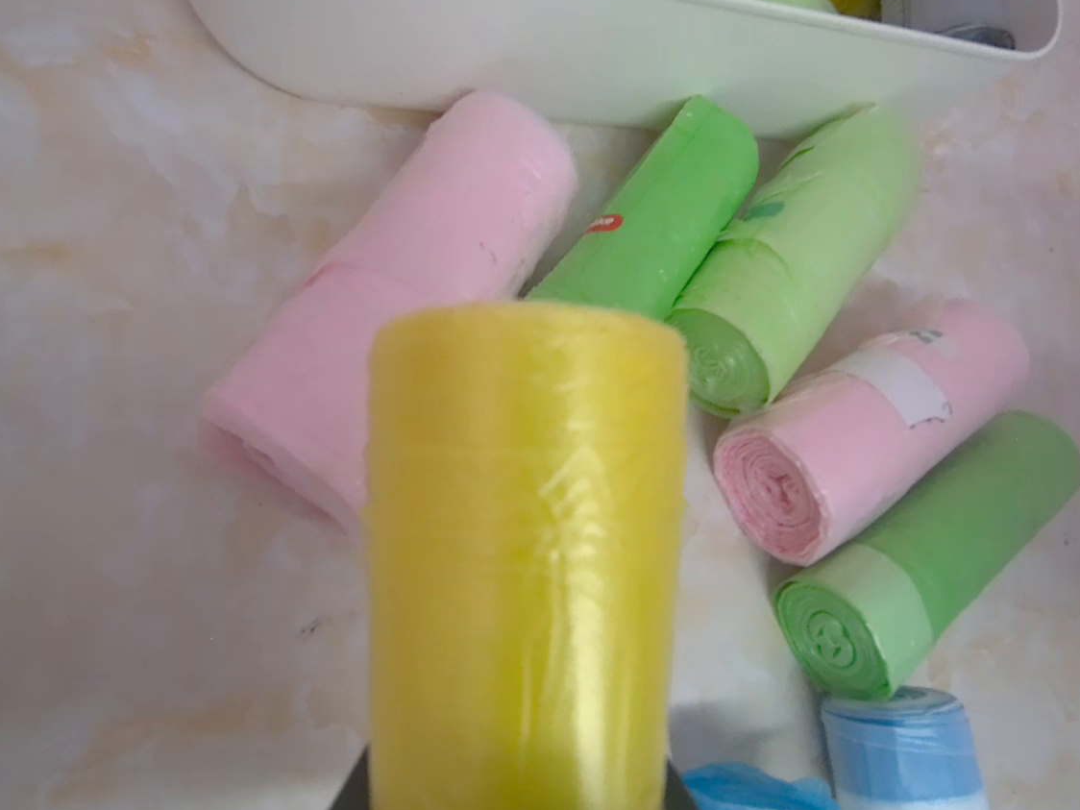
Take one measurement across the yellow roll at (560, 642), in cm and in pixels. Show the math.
Real size: about 3.3 cm
Edges: (371, 642), (672, 642)
Apparent size = 672 - 371 = 301 px
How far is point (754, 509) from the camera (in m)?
0.24
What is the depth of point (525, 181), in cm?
20.0
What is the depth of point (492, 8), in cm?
19.2
